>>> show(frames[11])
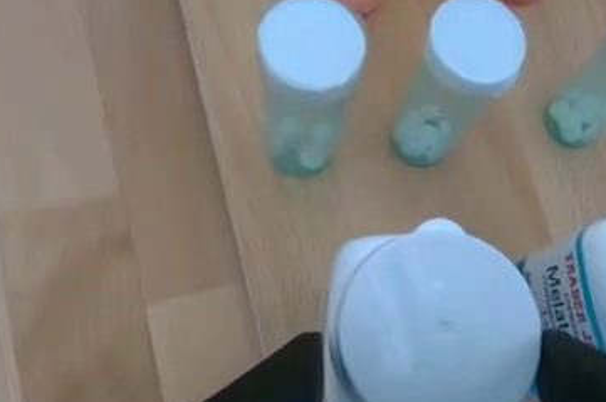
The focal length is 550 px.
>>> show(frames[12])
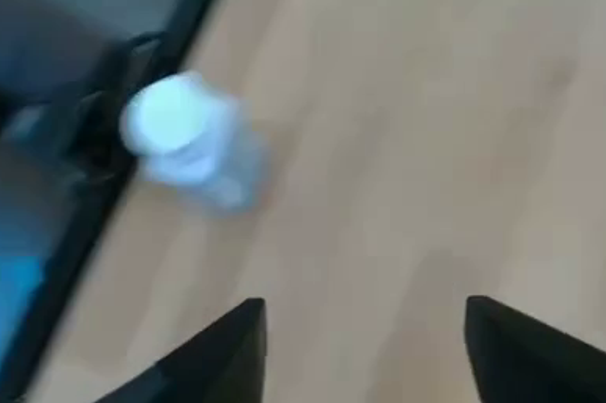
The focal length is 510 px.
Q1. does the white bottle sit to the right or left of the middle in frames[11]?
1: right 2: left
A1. 1: right

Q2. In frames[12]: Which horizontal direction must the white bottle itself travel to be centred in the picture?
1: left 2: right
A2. 2: right

